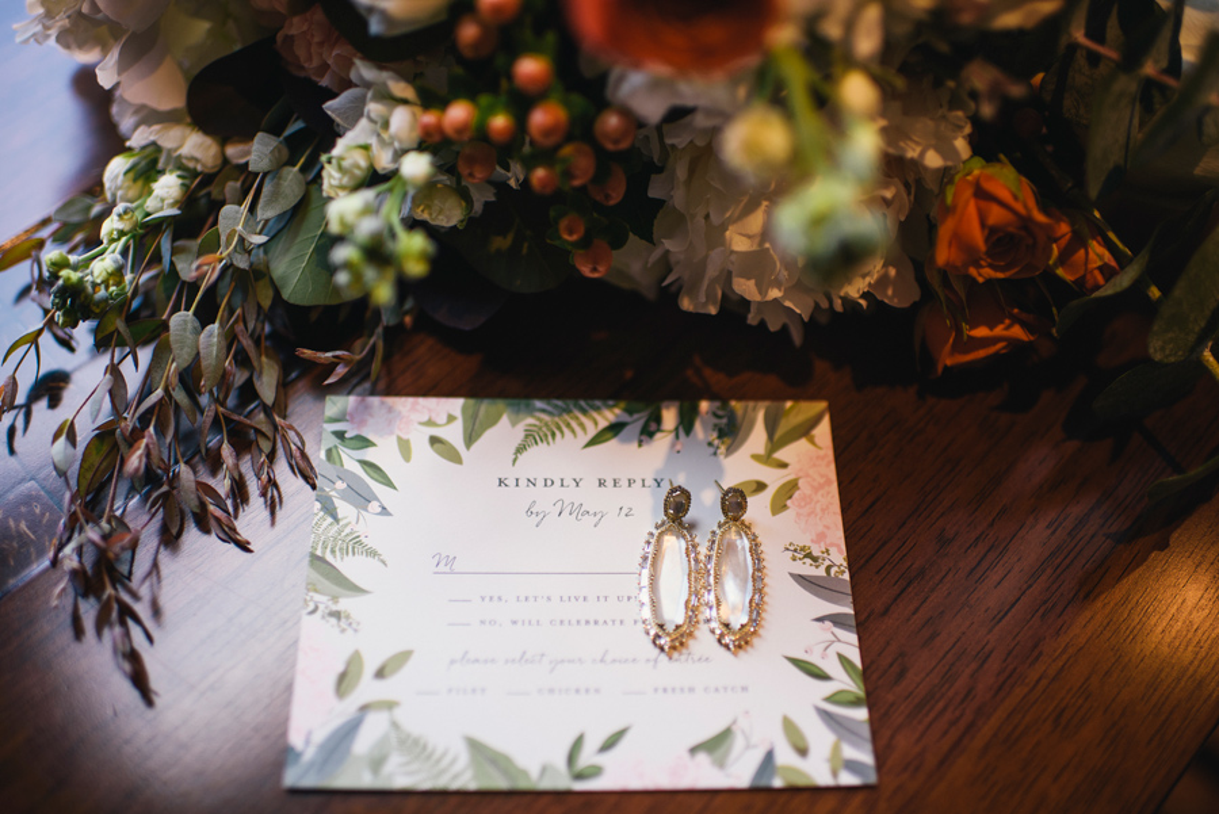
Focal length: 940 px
<question>real length of the earring at 671,576, in meters? A rough figure will do.</question>
<answer>0.05</answer>
<question>Guess the length of the gold earring at 734,574. Measure in meters. A rough figure will do.</question>
<answer>0.04</answer>
<question>For the log: distance between the gold earring at 734,574 and the rsvp card at 553,600, in meters? A rough figure will do.</question>
<answer>0.05</answer>
<question>Estimate depth: the rsvp card at 553,600. Measure in meters. A rough figure will do.</question>
<answer>0.24</answer>
